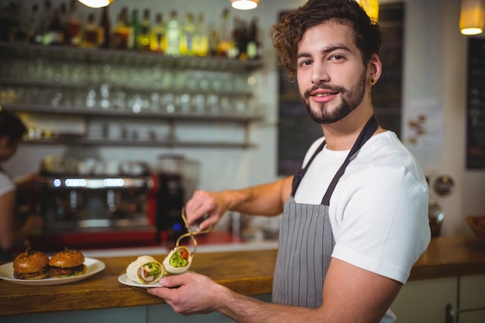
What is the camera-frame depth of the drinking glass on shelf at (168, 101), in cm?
369.1
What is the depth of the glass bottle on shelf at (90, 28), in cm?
352.9
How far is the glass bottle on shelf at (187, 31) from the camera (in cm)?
372.5
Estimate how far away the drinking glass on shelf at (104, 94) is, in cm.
359.0
